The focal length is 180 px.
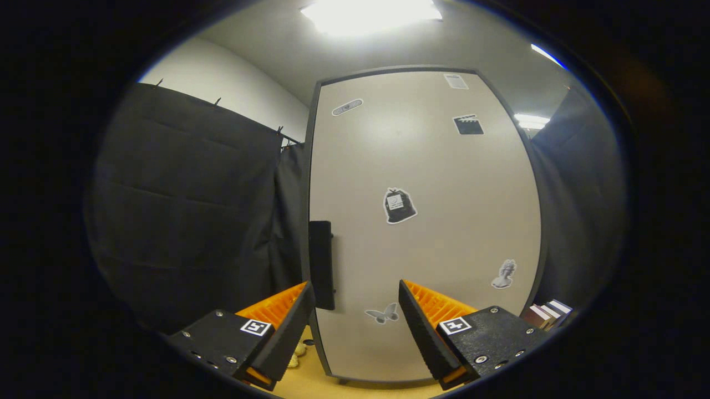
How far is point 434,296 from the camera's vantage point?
0.344 ft

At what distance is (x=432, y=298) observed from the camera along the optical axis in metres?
0.104

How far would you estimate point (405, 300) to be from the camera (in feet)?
0.390

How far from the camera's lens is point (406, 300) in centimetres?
11.6

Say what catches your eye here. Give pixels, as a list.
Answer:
- tall pale-grey cabinet door (421, 222)

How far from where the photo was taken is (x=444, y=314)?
83mm

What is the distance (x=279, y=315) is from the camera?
0.091 m

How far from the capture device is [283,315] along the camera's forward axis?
0.302ft
